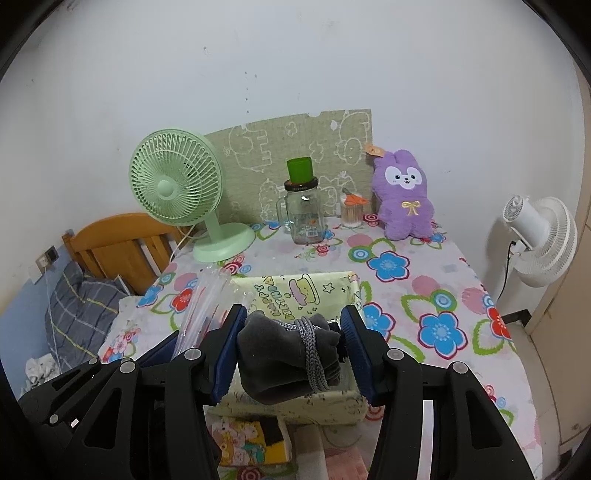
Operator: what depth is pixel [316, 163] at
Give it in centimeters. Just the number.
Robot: 55
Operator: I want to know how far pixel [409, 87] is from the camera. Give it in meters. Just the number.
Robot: 0.40
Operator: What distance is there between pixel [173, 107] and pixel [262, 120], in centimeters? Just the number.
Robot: 27
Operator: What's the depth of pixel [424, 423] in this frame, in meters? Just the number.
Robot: 0.17
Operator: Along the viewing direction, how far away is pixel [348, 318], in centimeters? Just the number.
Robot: 11
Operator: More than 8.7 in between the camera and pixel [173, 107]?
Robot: Yes
